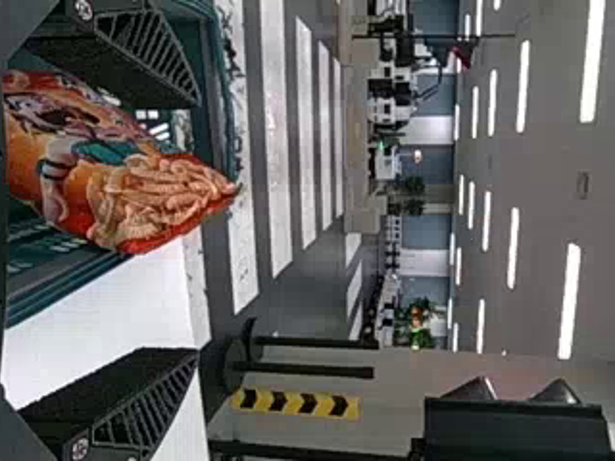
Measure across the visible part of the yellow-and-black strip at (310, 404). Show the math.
Actual size: about 77.7 cm
Edge pixels: (233, 398), (357, 409)
Apparent size = sqrt((357 - 233)^2 + (409 - 398)^2) = 124 px
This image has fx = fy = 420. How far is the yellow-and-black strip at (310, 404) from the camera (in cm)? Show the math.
Distance = focal length * actual size / apparent size = 420 * 77.7 / 124 = 263.2 cm
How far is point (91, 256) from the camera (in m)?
0.266
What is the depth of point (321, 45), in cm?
487.9
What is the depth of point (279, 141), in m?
3.461
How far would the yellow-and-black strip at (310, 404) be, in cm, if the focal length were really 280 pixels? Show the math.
Distance = focal length * actual size / apparent size = 280 * 77.7 / 124 = 175.5 cm
